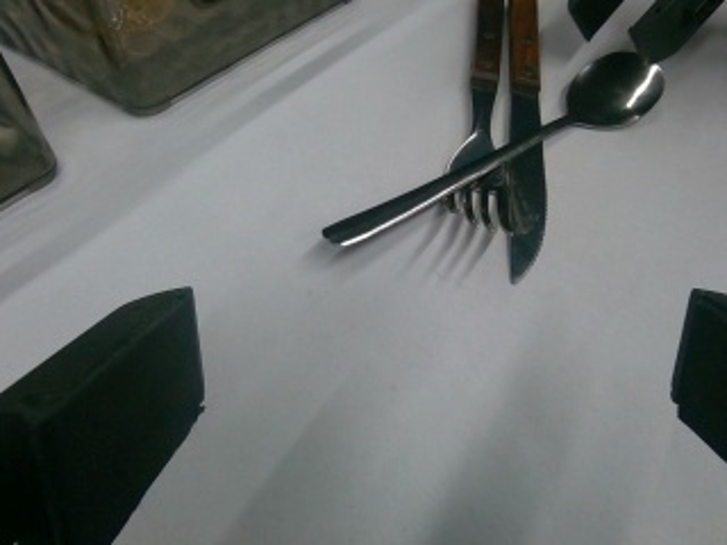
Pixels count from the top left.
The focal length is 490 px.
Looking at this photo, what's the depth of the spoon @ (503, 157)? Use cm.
19.2 cm
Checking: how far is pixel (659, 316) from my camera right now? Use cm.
15.6 cm
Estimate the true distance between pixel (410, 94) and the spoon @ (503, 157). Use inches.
2.2 in
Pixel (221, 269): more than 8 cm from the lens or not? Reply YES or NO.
YES
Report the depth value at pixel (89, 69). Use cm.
19.7 cm
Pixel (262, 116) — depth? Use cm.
20.6 cm
